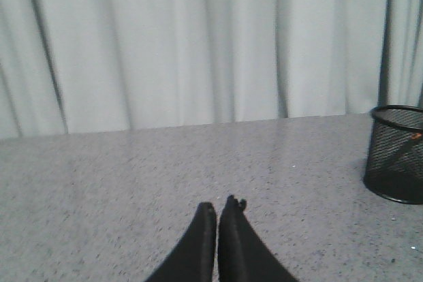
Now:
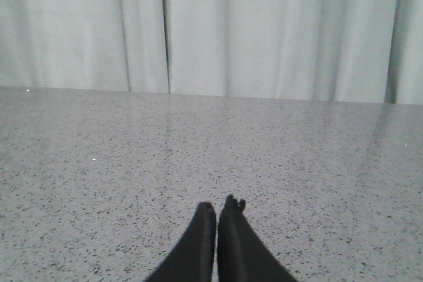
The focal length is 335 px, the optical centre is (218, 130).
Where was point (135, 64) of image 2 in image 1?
[23, 108]
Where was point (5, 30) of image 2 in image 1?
out of view
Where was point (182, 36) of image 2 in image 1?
[72, 75]
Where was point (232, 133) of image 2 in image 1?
[134, 178]
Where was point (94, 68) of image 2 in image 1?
out of view
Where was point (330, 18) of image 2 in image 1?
[220, 46]
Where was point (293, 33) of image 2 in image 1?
[187, 64]
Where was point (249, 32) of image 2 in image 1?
[144, 64]
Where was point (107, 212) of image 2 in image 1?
out of view
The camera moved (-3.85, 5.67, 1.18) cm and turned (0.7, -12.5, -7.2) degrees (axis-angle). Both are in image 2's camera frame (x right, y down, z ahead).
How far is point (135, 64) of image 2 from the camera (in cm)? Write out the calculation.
In image 1: (23, 108)
Lens distortion: small
With the camera's turn undone = (23, 108) rotated by (-0.7, 12.5, 7.2) degrees = (115, 96)
Parallax in y = 96 - 64 = 32 px
Pixels from centre = 96 - 130 = -34 px
Depth = (focal length * move down - pixels from centre * move ahead) / parallax = (335 * 5.67 - (-34) * 1.18) / 32 = (1899.45 - (-40.12)) / 32 = 1939.57 / 32 = 60.6 cm
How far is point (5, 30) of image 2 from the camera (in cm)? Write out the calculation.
In image 1: out of view, so can't triangulate
Depth by eye ≈ 57.7 cm
